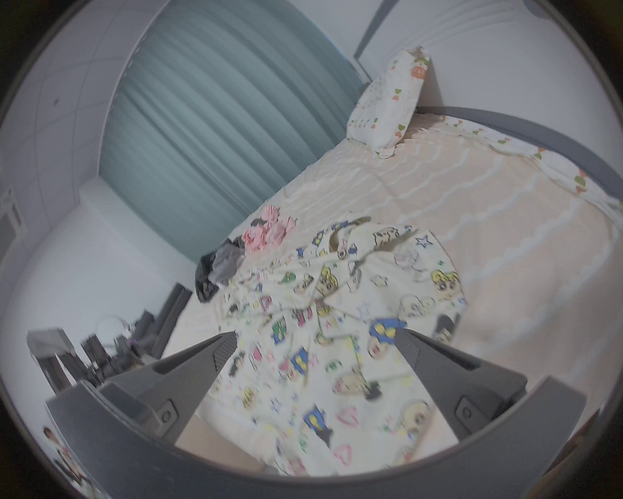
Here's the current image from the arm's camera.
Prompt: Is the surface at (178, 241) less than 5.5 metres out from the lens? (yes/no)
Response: Yes.

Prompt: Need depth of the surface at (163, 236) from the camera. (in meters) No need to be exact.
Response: 2.2

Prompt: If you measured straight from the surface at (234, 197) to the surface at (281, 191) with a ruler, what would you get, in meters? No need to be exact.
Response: 0.8

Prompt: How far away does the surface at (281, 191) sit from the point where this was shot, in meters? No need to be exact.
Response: 1.3

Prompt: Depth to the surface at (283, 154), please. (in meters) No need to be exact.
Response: 1.4

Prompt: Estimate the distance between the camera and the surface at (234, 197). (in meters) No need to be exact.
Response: 1.7

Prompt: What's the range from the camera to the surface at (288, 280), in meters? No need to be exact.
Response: 0.4

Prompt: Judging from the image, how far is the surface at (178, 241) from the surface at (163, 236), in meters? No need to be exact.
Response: 0.3

